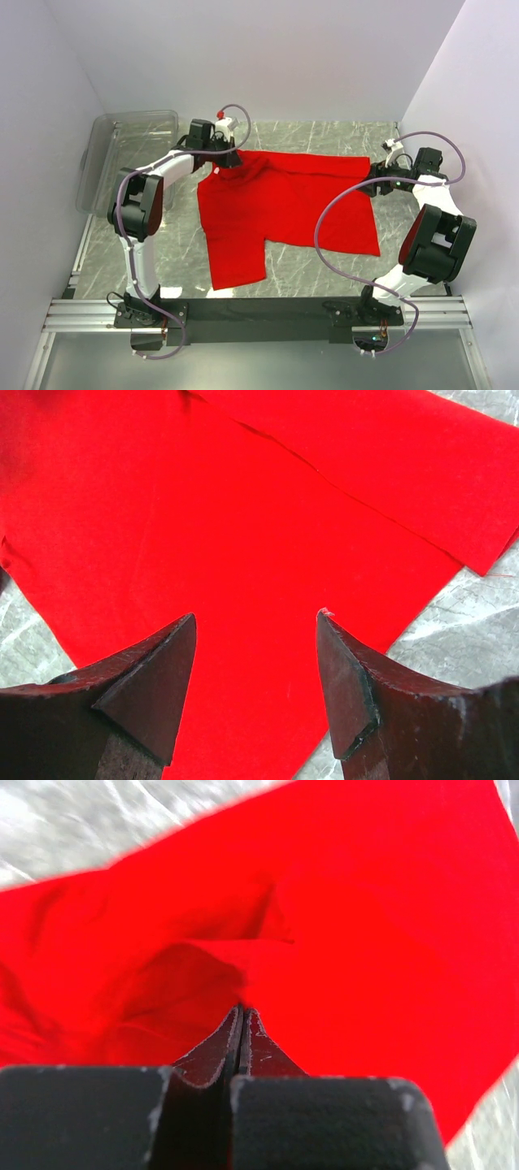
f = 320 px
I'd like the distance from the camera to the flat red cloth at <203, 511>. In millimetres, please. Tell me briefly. 288 millimeters, roughly.
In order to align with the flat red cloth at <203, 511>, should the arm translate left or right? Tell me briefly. The answer is left.
